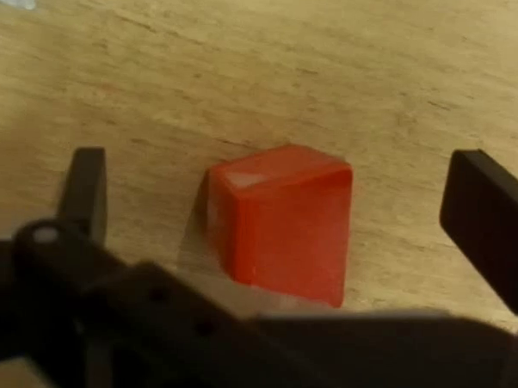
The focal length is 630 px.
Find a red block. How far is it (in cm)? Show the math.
Position in the image: (279, 190)
Endpoints: (207, 217), (347, 228)
Span in pixels = sqrt((347 - 207)^2 + (228 - 217)^2) = 140 px
Actual span ≈ 4.1 cm
Depth = focal length * actual span / span in pixels = 630 * 4.1 / 140 = 18.4 cm
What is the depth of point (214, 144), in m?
0.20
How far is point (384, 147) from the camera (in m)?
0.21
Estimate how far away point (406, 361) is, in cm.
8.8
